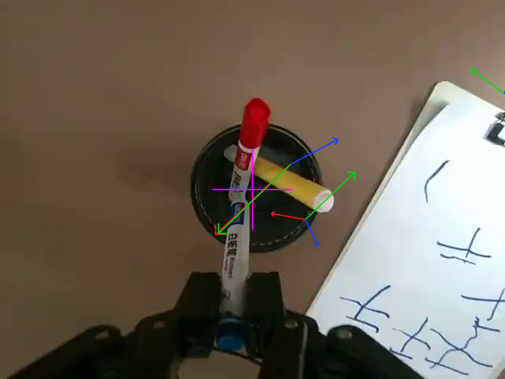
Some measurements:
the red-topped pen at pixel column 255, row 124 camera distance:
0.171 metres
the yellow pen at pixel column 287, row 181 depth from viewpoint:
0.202 metres
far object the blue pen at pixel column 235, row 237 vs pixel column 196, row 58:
pixel column 196, row 58
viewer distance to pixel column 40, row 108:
0.295 metres
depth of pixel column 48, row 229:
0.320 metres
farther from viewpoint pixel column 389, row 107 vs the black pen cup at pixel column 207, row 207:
pixel column 389, row 107
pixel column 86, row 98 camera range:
0.292 metres
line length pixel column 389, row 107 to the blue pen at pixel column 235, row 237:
0.204 metres
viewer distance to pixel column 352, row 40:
0.273 metres
